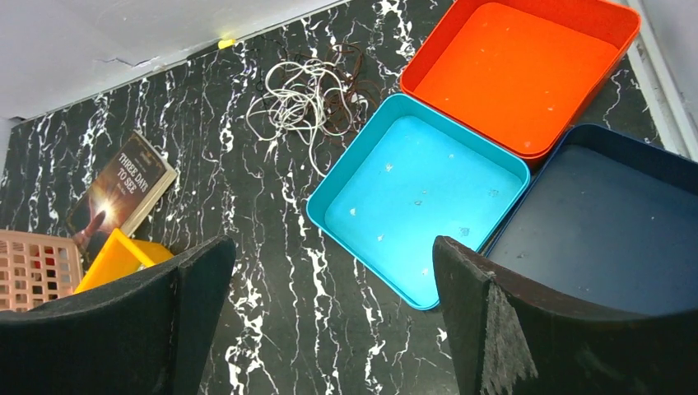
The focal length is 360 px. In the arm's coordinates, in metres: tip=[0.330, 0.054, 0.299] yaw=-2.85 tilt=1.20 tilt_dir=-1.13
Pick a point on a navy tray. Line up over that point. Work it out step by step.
Navy tray: pixel (597, 238)
Going straight down, the gripper lands at: (430, 285)
Offset right in the picture ≈ 0.172 m
Offset up in the picture ≈ 0.040 m
Picture right, in the arm's axes = (cos(yaw), sin(yaw)) = (cos(-2.85), sin(-2.85)) = (-0.958, -0.287)
Picture up, in the arm's axes = (-sin(yaw), cos(yaw)) = (0.287, -0.958)
Move = offset right × picture right + offset up × picture up = 0.172 × (-0.958, -0.287) + 0.040 × (0.287, -0.958) = (-0.153, -0.088) m
Goal = tip + move = (0.330, 0.054) + (-0.153, -0.088) = (0.177, -0.034) m
Distance to move = √((-0.153)² + (-0.088)²) = 0.177 m
Lined up to begin with (within 0.02 m)? 0.177 ≥ 0.02, so no
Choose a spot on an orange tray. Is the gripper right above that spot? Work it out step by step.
Orange tray: pixel (512, 65)
Going straight down, the gripper lands at: (430, 285)
Offset right in the picture ≈ 0.120 m
Offset up in the picture ≈ 0.257 m
Picture right, in the arm's axes = (cos(yaw), sin(yaw)) = (cos(-2.85), sin(-2.85)) = (-0.958, -0.287)
Picture up, in the arm's axes = (-sin(yaw), cos(yaw)) = (0.287, -0.958)
Move = offset right × picture right + offset up × picture up = 0.120 × (-0.958, -0.287) + 0.257 × (0.287, -0.958) = (-0.041, -0.281) m
Goal = tip + move = (0.330, 0.054) + (-0.041, -0.281) = (0.289, -0.227) m
Distance to move = √((-0.041)² + (-0.281)²) = 0.284 m
Lined up (within 0.02 m)? 0.284 ≥ 0.02, so no
